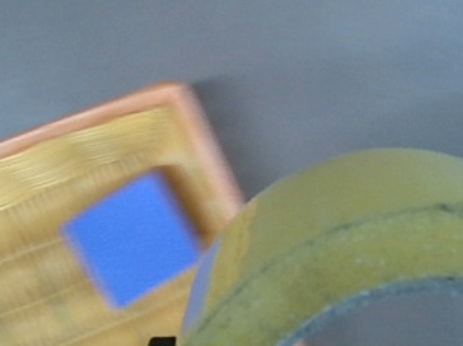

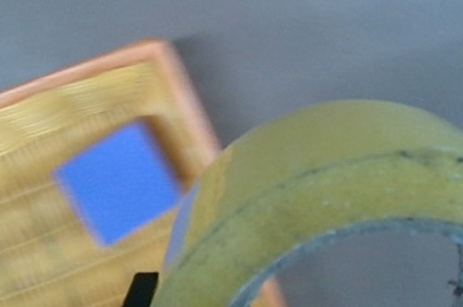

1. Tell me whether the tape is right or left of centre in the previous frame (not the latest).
right
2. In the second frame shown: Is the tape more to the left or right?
right
